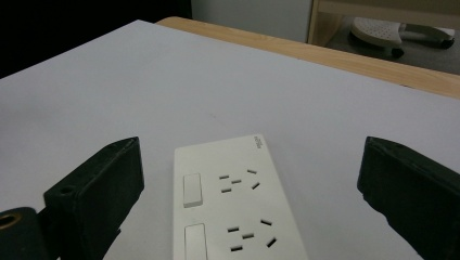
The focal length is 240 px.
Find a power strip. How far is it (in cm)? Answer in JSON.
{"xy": [235, 222], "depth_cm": 16.4}
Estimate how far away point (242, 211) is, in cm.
16.9
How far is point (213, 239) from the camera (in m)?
0.157
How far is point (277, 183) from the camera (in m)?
0.183
